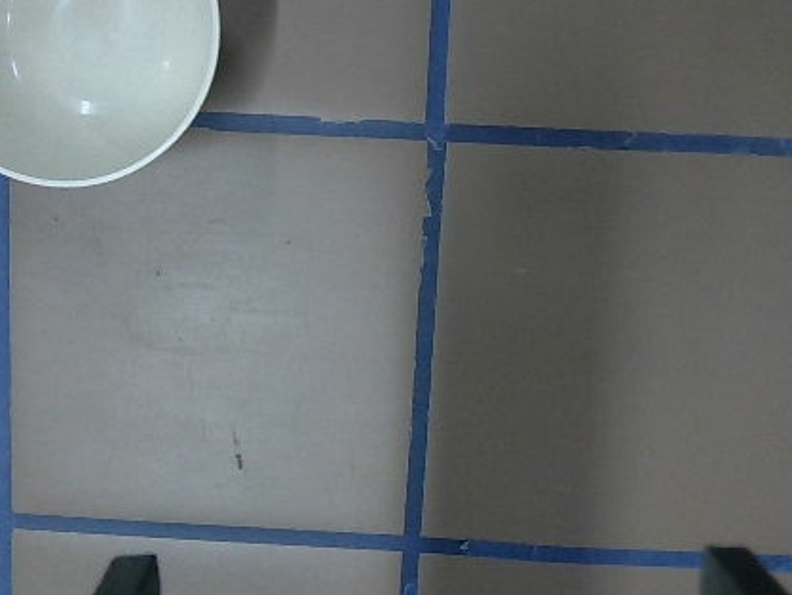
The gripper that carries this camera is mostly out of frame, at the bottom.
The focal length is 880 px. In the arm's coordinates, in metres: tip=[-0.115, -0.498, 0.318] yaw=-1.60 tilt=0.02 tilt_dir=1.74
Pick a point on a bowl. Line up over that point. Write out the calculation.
Bowl: pixel (57, 12)
Spot straight below the gripper: (392, 286)
Error right in the picture: about -0.177 m
Error up in the picture: about 0.152 m
Picture right, in the arm's axes = (cos(yaw), sin(yaw)) = (cos(-1.60), sin(-1.60)) = (-0.029, -1.000)
Picture up, in the arm's axes = (-sin(yaw), cos(yaw)) = (1.000, -0.029)
Move = error right * picture right + error up * picture up = -0.177 * (-0.029, -1.000) + 0.152 * (1.000, -0.029) = (0.157, 0.173) m
New position = tip + move = (-0.115, -0.498) + (0.157, 0.173) = (0.042, -0.325) m
Distance to move = sqrt(0.157^2 + 0.173^2) = 0.234 m
Lined up already (within 0.02 m)? 0.234 >= 0.02, so no
